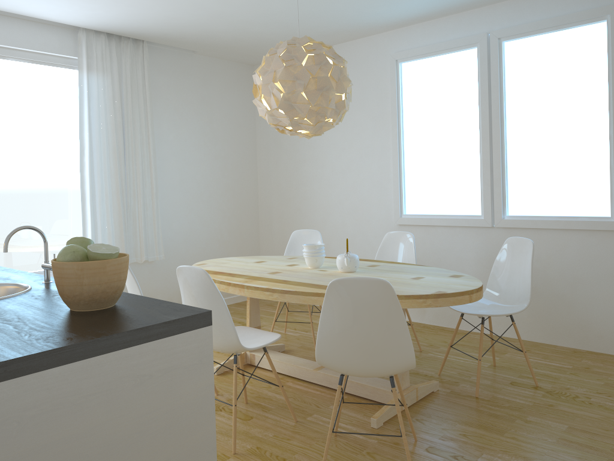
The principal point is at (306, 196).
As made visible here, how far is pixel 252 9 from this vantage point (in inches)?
167

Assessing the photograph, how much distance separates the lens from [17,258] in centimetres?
433

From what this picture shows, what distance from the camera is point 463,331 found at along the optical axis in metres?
4.54

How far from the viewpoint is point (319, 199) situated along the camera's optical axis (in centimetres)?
560

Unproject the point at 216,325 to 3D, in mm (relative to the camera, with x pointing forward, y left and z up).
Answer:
(2609, 447, -629)

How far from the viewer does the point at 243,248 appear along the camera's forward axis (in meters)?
6.05

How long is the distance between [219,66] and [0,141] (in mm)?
2365

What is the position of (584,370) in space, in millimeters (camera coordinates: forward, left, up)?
(3513, -1840, -1149)

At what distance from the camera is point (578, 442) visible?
2.56m

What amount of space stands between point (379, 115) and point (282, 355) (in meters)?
2.46

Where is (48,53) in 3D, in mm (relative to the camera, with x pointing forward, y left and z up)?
(4479, 2179, 1208)

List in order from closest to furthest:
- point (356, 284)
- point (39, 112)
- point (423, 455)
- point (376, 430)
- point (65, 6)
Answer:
1. point (356, 284)
2. point (423, 455)
3. point (376, 430)
4. point (65, 6)
5. point (39, 112)

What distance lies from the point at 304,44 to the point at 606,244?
258 cm

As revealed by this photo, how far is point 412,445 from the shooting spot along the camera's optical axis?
2.59 metres

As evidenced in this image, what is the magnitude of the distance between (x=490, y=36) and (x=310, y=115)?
1995 mm

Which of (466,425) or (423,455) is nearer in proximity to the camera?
(423,455)

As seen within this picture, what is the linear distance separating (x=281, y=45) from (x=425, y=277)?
5.35ft

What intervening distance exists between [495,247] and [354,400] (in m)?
1.93

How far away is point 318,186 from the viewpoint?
18.4ft

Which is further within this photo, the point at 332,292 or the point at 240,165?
the point at 240,165

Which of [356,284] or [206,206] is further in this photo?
[206,206]

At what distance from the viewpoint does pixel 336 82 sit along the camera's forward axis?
319 cm

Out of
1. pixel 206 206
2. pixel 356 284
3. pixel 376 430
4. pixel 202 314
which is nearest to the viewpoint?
pixel 202 314
